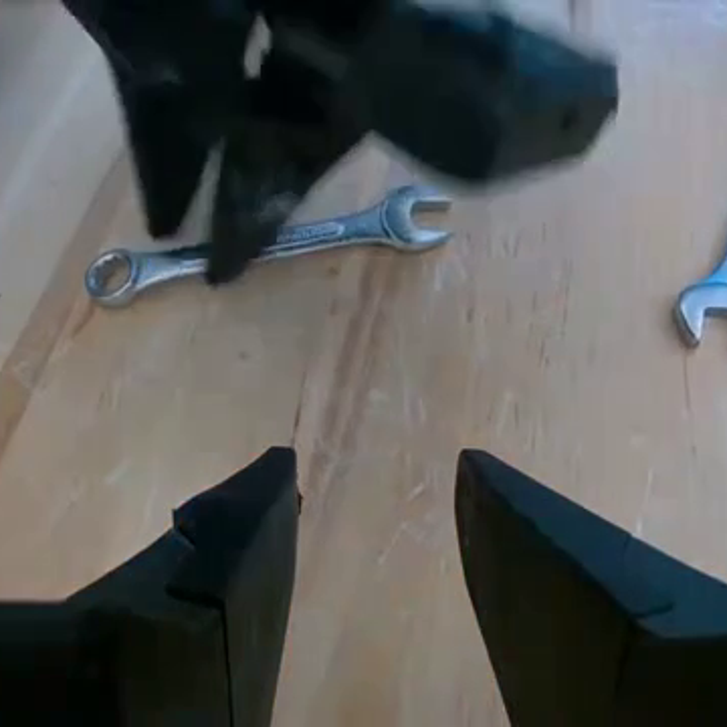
How much space is there between your fingertips and the wrench near (725,295)? Answer in a sentence.

From the fingertips, the distance to the wrench near (725,295) comes to 14 centimeters.

